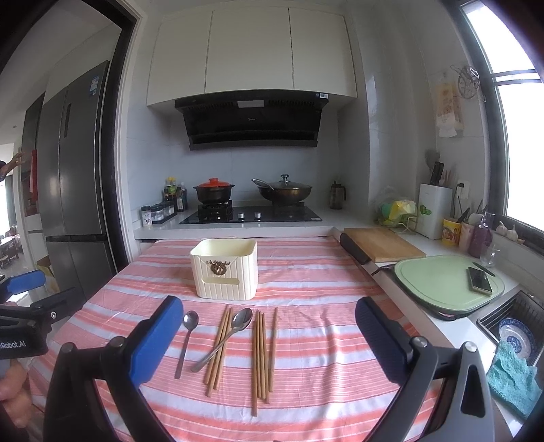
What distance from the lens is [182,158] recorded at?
139.6cm

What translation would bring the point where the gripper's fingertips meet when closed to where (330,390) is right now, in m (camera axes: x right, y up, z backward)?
(0.098, -0.210, -0.123)

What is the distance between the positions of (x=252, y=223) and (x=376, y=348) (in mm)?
963

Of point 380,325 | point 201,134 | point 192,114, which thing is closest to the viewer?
point 380,325

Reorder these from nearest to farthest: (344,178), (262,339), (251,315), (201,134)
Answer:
(262,339)
(251,315)
(201,134)
(344,178)

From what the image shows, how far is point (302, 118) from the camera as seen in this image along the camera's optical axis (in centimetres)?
118.0

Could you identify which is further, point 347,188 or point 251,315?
point 347,188

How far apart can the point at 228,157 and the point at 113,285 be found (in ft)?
3.802

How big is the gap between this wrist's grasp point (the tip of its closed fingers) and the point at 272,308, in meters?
0.382

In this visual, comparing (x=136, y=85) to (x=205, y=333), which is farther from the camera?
(x=136, y=85)

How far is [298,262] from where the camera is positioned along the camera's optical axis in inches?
28.34

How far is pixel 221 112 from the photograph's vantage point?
1.127 meters

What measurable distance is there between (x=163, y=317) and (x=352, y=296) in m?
0.518

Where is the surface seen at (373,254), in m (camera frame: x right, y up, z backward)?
(0.322, -0.060, -0.578)

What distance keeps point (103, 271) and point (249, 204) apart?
1.109 m

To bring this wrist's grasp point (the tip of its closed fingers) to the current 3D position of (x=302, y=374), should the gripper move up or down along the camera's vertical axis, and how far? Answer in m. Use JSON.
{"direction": "down", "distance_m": 0.201}

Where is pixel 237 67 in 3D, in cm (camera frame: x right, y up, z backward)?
(-17.4, 94.6, -89.4)

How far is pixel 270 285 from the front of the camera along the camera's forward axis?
579 mm

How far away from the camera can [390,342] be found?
7.0 cm

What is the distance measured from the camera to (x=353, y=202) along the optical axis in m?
1.219

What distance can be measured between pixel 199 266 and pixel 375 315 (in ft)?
1.522

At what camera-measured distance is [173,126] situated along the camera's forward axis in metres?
1.317

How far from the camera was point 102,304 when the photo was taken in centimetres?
43.2

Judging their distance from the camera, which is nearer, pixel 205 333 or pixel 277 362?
pixel 277 362

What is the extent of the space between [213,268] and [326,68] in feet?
4.041

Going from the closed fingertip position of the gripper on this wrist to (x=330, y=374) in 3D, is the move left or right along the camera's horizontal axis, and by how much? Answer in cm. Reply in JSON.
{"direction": "right", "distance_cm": 10.4}

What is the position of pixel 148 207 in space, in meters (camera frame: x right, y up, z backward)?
(-0.648, 0.148, -0.991)
